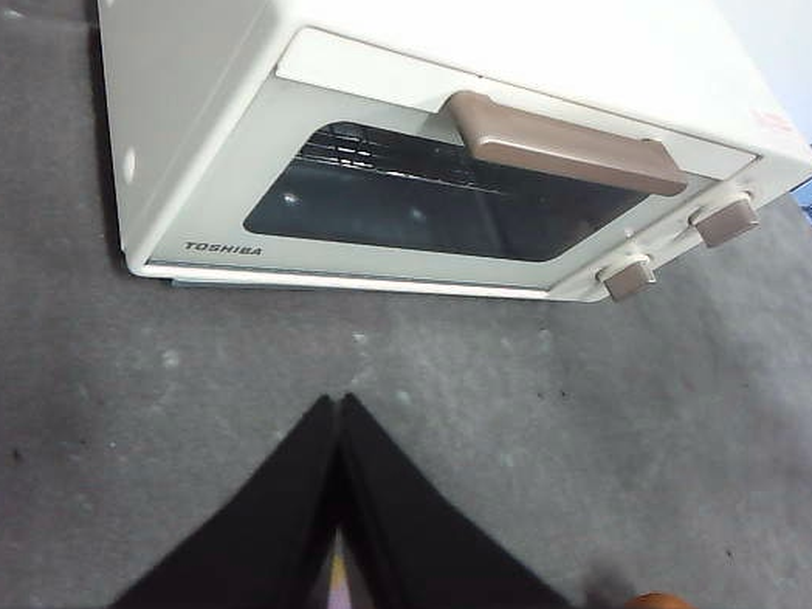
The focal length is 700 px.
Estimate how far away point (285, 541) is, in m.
0.08
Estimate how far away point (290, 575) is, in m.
0.08
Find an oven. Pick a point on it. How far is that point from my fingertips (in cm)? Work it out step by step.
Where the fingertips would meet: pixel (344, 413), depth ≈ 12.3 cm
Oven: pixel (453, 72), depth ≈ 26.4 cm
Ahead = object depth - fingertip depth = 26.4 - 12.3 = 14.1 cm
Right of the fingertips ≈ 4.2 cm
Down from the fingertips ≈ -9.4 cm
Straight-line distance = √(ahead² + right² + down²) = √(14.1² + 4.2² + (-9.4)²) = 17.5 cm
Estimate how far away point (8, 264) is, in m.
0.35
